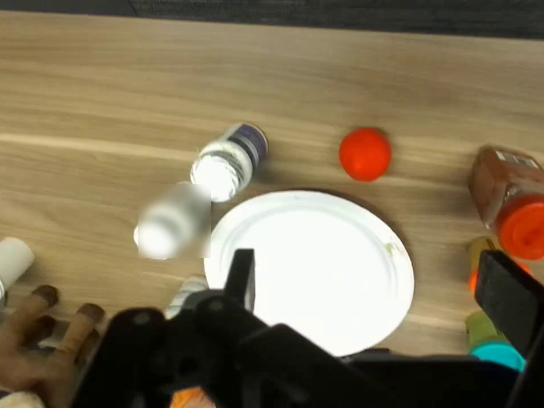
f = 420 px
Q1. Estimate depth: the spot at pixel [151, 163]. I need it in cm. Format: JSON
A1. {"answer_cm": 43.4}

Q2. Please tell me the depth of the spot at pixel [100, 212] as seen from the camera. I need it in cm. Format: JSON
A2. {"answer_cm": 48.0}

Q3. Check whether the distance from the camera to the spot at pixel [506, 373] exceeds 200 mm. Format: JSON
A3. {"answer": false}

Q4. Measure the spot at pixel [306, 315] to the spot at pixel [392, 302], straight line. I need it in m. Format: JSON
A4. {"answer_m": 0.103}

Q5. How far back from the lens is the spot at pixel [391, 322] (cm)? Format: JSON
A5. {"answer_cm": 43.4}

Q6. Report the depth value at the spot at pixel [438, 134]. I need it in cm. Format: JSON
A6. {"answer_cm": 35.0}

